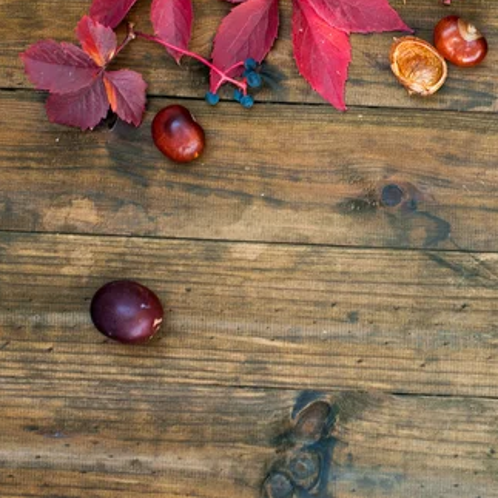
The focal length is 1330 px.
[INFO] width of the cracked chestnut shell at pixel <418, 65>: 1.1 in
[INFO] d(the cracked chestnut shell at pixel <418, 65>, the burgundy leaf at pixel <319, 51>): 2.3 in
